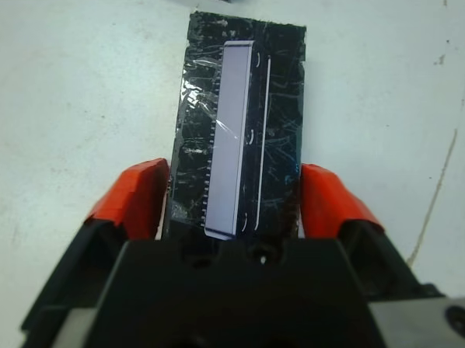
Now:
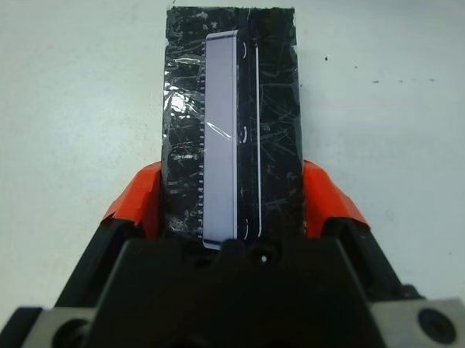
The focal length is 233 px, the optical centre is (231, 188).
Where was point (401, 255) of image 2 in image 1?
[324, 18]
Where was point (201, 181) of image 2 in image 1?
moved
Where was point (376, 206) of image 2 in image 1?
out of view
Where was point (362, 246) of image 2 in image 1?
on the gripper
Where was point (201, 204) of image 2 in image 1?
moved
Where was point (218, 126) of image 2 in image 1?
moved
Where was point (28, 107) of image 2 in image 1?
out of view
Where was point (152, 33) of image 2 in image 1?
out of view
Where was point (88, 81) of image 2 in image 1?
out of view
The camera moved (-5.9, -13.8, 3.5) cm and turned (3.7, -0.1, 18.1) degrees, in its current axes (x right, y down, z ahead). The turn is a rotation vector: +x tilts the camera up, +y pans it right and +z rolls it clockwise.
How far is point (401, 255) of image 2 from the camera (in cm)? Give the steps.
Same point in image 1: (324, 18)
Lens distortion: small
With the camera's turn undone = (324, 18) rotated by (-3.7, 0.1, -18.1) degrees = (268, 21)
Disparity in y = 21 − 255 = -234 px
Pixels from centre = 21 − 188 = -167 px
Depth = (focal length × move down − pixels from centre × move ahead) ÷ disparity = (233 × (-13.8) − (-167) × 3.5) ÷ (-234) = (-3215.4 − (-584.5)) ÷ (-234) = -2630.9 ÷ (-234) = 11.2 cm
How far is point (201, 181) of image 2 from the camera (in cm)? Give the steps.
Same point in image 1: it moved, so can't triangulate
Estimated depth ≈ 10.1 cm
